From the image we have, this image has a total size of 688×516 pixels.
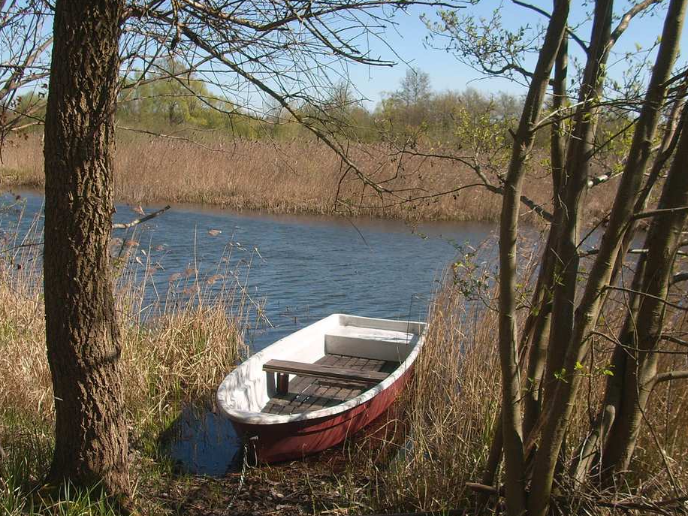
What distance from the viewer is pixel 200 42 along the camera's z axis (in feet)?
10.0

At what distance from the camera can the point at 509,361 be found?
2557 mm

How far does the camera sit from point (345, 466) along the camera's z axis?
4809 mm

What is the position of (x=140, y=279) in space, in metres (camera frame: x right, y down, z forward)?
(-2.55, 0.27, 8.81)

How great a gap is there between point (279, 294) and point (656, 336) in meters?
7.02

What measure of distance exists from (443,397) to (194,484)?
1662 millimetres

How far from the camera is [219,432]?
540 centimetres

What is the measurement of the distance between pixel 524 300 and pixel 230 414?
2.31 metres

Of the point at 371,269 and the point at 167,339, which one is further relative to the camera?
the point at 371,269

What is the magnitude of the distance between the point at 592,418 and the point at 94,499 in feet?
6.78

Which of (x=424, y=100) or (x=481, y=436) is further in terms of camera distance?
(x=424, y=100)

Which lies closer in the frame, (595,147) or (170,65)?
(595,147)

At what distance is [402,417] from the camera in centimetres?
581

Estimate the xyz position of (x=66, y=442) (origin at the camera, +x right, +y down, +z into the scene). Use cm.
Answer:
(-112, 75, 284)

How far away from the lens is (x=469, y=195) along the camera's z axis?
14.7 m

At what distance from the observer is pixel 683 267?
5.64 meters

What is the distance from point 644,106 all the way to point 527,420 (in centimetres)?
132

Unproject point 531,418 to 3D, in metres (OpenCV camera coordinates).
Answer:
(0.76, 0.65, 2.88)

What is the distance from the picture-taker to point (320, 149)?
45.9 ft

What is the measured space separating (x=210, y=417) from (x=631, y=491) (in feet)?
11.4

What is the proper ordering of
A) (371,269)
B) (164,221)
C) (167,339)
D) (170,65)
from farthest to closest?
(164,221) → (371,269) → (167,339) → (170,65)

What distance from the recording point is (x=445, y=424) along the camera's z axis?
3.84 m

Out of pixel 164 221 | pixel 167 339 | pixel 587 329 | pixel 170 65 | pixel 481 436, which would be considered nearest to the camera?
pixel 587 329
